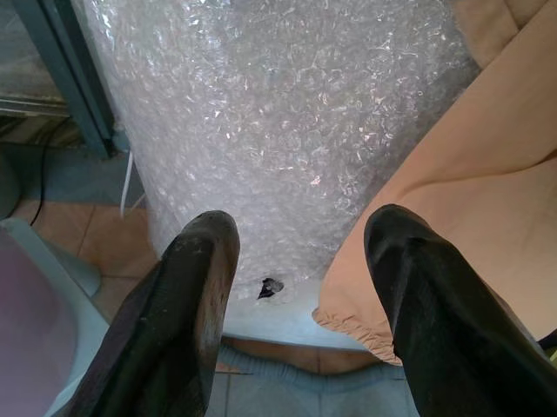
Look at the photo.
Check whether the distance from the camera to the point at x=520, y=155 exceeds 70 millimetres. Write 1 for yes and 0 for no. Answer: 1
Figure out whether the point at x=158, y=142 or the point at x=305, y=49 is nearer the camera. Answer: The point at x=305, y=49
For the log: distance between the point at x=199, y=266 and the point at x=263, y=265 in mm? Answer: 185 millimetres
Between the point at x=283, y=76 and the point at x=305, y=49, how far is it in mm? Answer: 15 millimetres
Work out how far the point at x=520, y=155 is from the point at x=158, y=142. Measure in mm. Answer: 180 millimetres
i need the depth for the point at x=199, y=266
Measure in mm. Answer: 68 millimetres
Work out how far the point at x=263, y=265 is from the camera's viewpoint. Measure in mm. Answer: 251 millimetres
